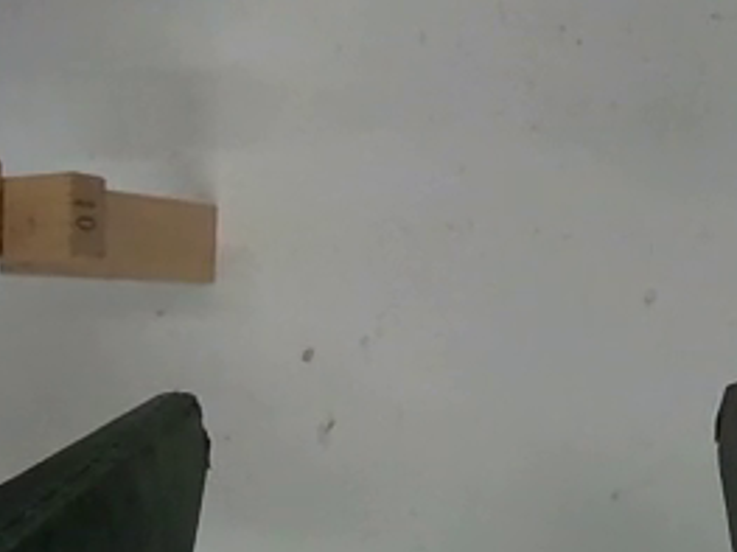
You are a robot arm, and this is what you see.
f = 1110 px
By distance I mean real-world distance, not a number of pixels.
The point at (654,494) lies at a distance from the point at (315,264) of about 6 inches.
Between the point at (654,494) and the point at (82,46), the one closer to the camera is the point at (654,494).
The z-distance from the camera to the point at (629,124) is 14 inches.
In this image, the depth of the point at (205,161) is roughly 17 inches.
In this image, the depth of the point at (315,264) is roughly 16 inches.
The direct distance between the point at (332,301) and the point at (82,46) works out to 6 inches.
